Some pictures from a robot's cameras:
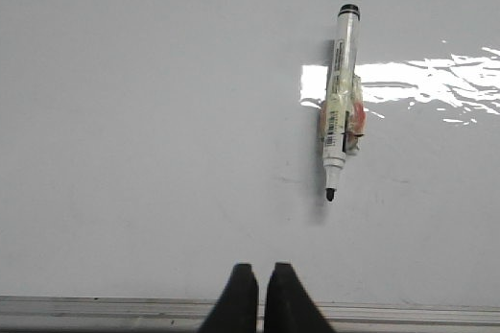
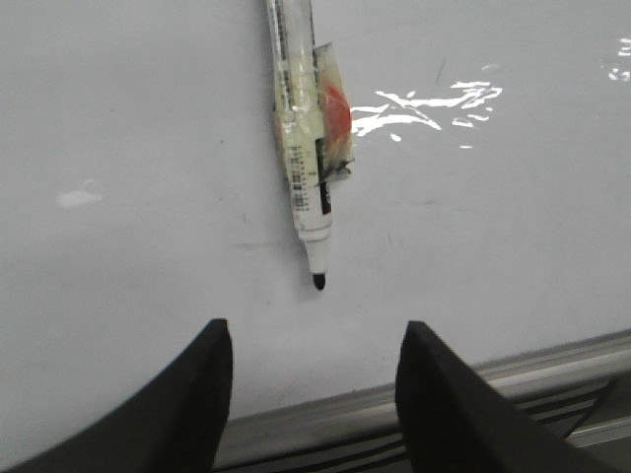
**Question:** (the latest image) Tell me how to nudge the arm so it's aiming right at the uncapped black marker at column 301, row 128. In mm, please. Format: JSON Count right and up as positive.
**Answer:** {"right_mm": -4, "up_mm": 41}

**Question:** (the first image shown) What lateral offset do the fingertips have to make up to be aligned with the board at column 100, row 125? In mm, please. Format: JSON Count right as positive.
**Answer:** {"right_mm": -108}

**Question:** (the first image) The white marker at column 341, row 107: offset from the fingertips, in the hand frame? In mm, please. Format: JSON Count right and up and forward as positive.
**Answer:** {"right_mm": 53, "up_mm": 0, "forward_mm": 195}

